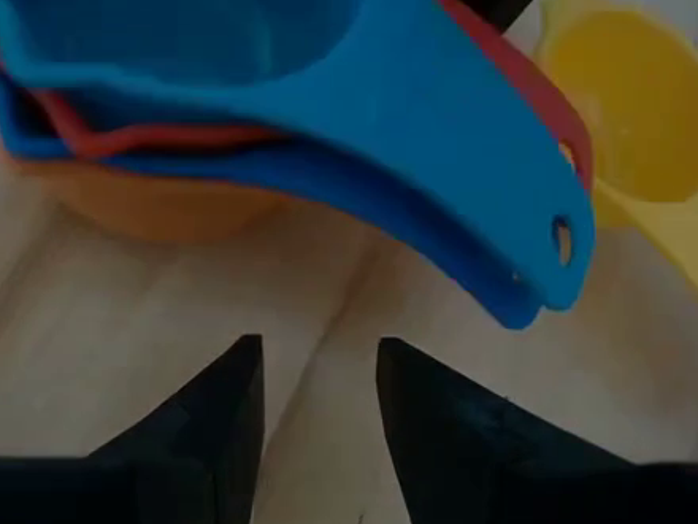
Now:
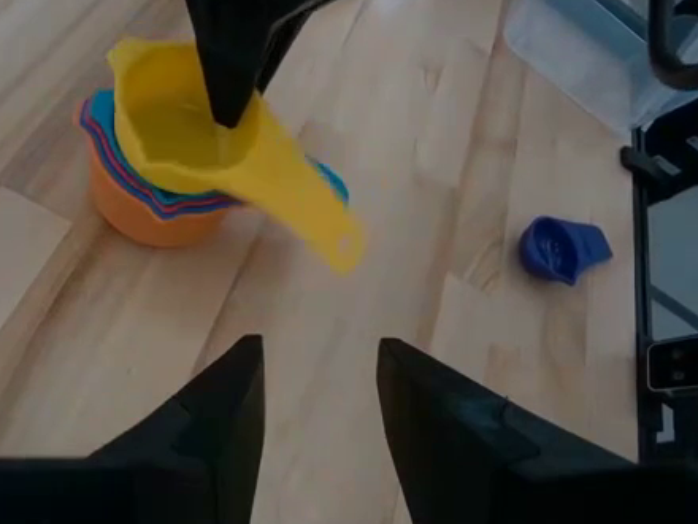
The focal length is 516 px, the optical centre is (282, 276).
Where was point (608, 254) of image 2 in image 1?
out of view
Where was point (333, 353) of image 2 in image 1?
hidden
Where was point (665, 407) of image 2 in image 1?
out of view
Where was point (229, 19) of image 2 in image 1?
moved
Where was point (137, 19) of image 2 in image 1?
out of view
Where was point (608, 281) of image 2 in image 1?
out of view
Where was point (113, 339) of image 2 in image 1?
hidden
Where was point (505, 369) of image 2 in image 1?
out of view
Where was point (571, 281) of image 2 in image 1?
out of view
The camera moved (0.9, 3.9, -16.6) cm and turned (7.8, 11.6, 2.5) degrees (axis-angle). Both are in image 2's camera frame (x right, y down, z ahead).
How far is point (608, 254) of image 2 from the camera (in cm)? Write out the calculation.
Match in image 1: out of view, so can't triangulate
Depth by eye ≈ 44.6 cm
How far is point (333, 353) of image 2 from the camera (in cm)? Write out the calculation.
Match in image 1: hidden, so can't triangulate
Depth by eye ≈ 31.3 cm
